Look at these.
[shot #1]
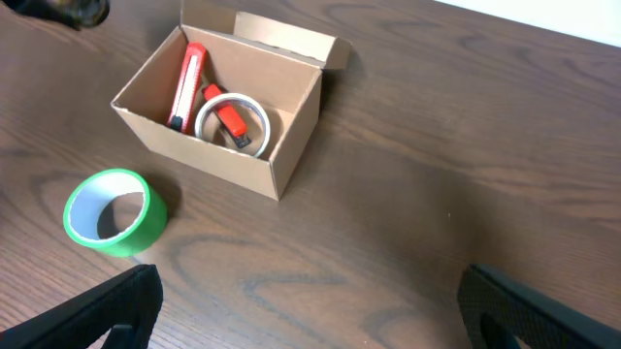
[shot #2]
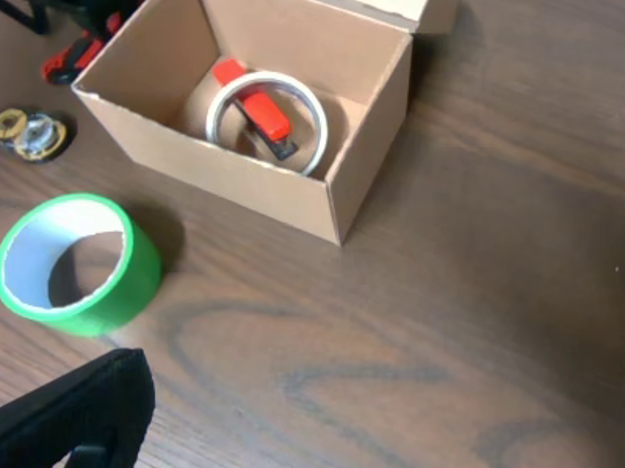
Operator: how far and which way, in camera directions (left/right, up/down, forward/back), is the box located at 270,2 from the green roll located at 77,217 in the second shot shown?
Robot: Right by 13.5cm / up by 16.5cm / forward by 2.4cm.
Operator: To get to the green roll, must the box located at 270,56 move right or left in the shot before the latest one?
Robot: Left.
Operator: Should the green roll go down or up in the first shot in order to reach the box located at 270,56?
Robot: Up.
